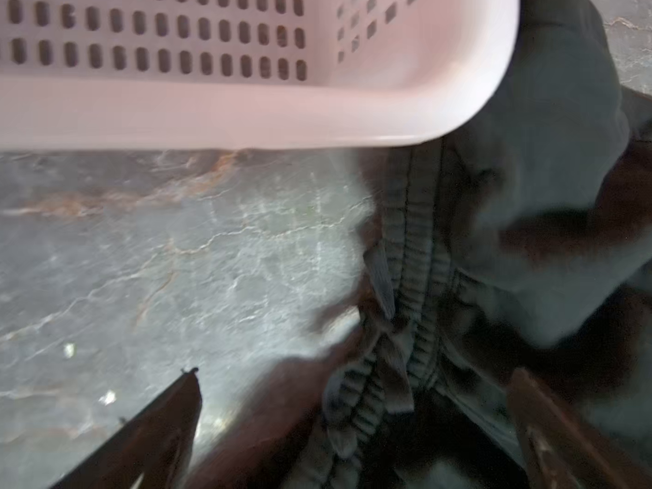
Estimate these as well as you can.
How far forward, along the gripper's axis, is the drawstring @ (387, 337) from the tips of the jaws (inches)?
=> 2.7 in.
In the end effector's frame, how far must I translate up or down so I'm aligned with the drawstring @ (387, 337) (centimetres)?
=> Down: 5.6 cm.
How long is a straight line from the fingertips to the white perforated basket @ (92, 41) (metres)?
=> 0.187 m.
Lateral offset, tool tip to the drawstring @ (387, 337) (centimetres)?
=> Right: 2.1 cm.
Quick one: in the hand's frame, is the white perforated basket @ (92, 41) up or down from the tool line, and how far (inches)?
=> Up: 3.5 in.
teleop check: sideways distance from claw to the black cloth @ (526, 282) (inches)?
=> Right: 3.3 in.
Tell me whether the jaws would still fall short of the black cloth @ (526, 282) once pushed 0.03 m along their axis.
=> Yep.
